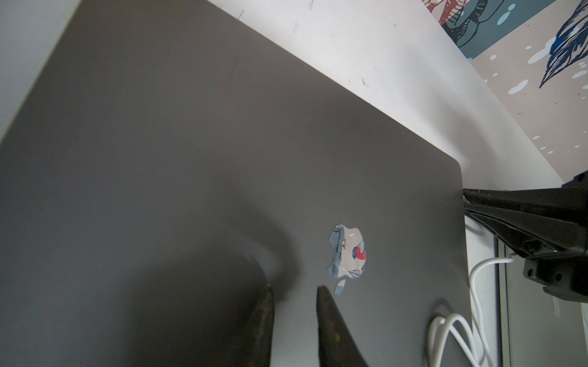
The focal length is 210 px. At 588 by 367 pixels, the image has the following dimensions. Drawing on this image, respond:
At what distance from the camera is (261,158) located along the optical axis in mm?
109

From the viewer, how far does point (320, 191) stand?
0.409 feet

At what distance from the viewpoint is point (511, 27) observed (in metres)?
0.298

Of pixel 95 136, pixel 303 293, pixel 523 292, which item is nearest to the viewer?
pixel 95 136

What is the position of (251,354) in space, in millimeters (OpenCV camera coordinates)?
(-12, 48, 60)

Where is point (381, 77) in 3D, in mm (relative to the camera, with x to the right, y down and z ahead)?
(83, -89, 192)

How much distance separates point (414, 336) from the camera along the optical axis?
145mm

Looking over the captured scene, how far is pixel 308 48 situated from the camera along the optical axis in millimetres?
152

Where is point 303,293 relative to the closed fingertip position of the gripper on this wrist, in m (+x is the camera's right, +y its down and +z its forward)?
(0.005, 0.006, 0.013)

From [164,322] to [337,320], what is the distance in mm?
64

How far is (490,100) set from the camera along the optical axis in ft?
1.090

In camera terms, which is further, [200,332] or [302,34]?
[302,34]

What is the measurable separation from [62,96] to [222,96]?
5.8 centimetres

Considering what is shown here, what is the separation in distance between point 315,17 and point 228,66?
9.7cm

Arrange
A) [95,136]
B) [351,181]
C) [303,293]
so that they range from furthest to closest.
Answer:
[351,181]
[303,293]
[95,136]

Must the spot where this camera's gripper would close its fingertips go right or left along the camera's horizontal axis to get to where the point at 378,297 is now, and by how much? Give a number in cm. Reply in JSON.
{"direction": "right", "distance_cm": 5.6}

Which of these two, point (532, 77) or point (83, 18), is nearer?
point (83, 18)

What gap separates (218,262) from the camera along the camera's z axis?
89 millimetres

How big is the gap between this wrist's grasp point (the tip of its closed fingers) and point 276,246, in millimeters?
22

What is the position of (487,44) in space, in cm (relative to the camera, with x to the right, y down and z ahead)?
(30.5, -19.9, 32.0)

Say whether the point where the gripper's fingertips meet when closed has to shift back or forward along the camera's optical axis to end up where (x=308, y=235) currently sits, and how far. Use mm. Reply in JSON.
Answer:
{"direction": "forward", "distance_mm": 20}

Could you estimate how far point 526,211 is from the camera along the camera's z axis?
0.580ft

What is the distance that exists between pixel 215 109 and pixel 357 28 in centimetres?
16.0

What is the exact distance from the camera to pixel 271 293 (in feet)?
0.291

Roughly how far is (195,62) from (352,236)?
127 mm

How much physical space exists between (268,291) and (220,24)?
5.09 inches
